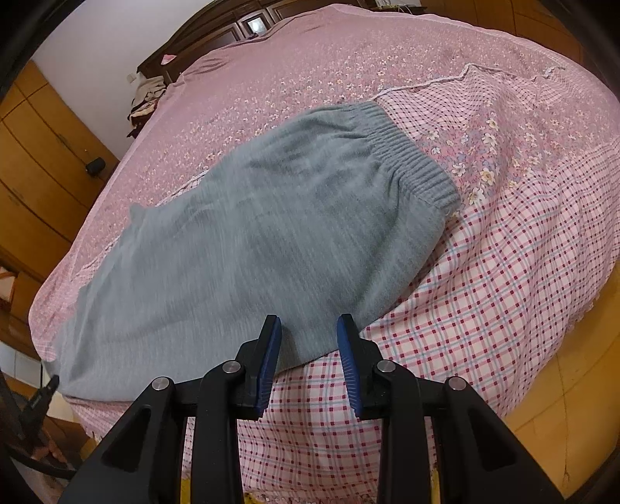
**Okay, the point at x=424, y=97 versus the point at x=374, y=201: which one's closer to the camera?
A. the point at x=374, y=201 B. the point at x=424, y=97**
A

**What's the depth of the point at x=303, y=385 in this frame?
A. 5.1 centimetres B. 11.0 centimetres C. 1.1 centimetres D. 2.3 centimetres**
B

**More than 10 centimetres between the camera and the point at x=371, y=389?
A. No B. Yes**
A

